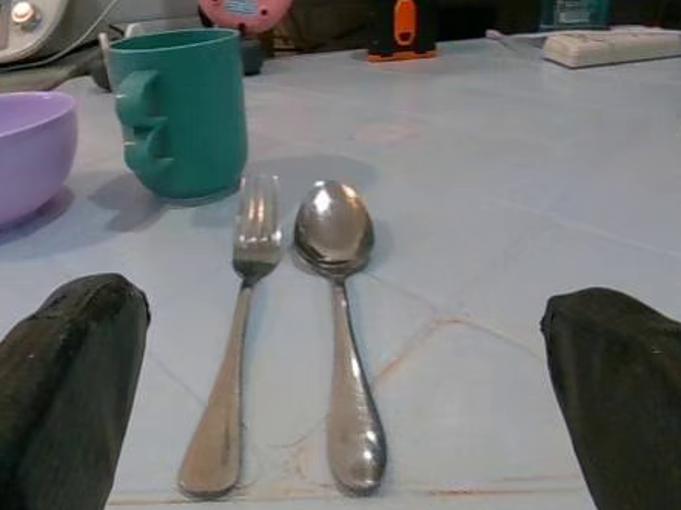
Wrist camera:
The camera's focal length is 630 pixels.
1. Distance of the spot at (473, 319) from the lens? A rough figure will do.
~0.26 m
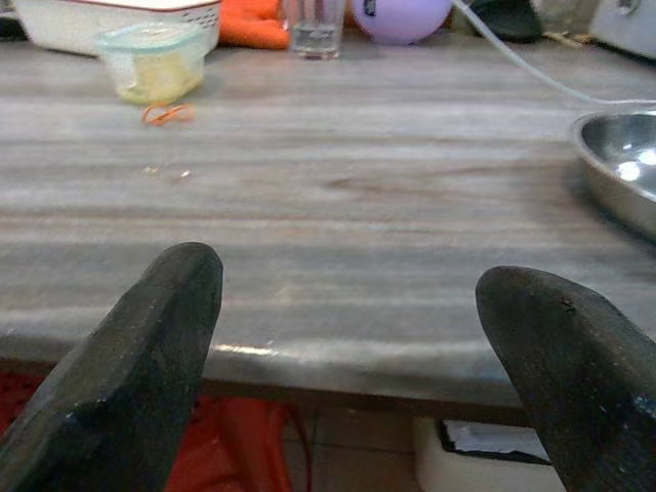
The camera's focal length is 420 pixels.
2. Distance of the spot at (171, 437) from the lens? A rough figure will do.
~0.07 m
